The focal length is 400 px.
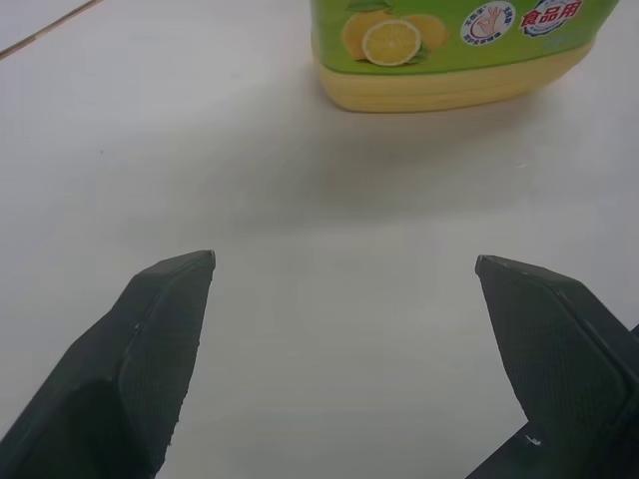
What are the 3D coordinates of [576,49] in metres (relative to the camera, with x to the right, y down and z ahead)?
(0.117, -0.088, 0.177)

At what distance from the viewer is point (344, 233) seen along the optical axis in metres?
0.180

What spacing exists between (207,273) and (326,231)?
9.2 cm

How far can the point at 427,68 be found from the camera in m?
0.181

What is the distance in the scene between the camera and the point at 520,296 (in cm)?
8.1

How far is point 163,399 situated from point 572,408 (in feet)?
0.227

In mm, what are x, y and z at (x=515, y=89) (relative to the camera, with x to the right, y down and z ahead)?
(99, -77, 197)

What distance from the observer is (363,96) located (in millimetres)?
199

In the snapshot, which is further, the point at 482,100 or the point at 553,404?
the point at 482,100

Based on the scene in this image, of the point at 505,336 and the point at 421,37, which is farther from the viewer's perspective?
the point at 421,37

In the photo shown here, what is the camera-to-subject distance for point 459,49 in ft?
0.568

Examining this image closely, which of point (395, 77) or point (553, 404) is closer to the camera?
point (553, 404)

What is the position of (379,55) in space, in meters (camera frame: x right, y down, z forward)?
(0.027, -0.083, 0.175)

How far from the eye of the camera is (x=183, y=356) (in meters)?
0.077

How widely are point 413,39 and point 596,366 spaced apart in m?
0.152

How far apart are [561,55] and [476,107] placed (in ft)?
0.141

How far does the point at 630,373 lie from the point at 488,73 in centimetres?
16.7

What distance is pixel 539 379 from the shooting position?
73mm

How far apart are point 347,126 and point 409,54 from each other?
46 mm

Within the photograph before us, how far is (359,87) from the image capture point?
19.3 cm

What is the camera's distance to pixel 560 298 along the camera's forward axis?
70 millimetres
